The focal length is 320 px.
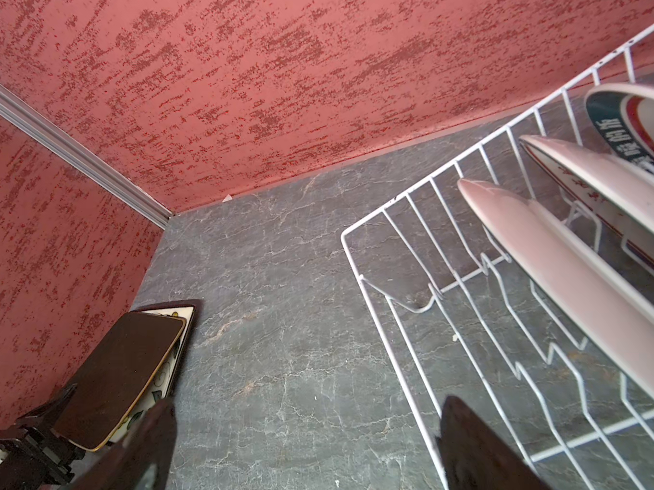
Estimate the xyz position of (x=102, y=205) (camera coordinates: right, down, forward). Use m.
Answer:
(-0.521, -0.087, 0.710)

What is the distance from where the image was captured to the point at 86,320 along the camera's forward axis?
65.7cm

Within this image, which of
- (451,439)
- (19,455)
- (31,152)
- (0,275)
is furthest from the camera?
(31,152)

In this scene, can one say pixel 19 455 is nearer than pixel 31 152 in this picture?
Yes

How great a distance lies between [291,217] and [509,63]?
0.370 metres

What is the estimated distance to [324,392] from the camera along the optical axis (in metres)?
0.388

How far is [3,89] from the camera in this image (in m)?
0.547

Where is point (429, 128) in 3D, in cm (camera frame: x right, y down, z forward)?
(15.5, -16.8, 50.5)

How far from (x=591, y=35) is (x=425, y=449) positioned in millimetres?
459

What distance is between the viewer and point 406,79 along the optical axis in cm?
45.1

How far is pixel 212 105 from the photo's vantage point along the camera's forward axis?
0.524 metres

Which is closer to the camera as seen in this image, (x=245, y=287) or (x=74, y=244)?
(x=245, y=287)

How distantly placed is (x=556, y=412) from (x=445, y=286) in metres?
0.139

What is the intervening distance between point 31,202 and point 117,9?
41.3 cm

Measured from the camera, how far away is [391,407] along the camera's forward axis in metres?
0.347

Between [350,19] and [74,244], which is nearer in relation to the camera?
[350,19]

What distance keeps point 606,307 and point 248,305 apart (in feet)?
1.442

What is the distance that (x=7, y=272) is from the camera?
550 mm

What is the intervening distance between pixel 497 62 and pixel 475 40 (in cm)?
4.4

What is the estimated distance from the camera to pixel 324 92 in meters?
0.481

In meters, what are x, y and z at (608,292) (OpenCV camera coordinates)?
(0.141, 0.022, 0.176)

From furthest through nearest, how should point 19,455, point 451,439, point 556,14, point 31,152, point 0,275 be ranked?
point 31,152
point 0,275
point 19,455
point 556,14
point 451,439

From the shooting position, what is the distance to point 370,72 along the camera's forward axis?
0.447 metres
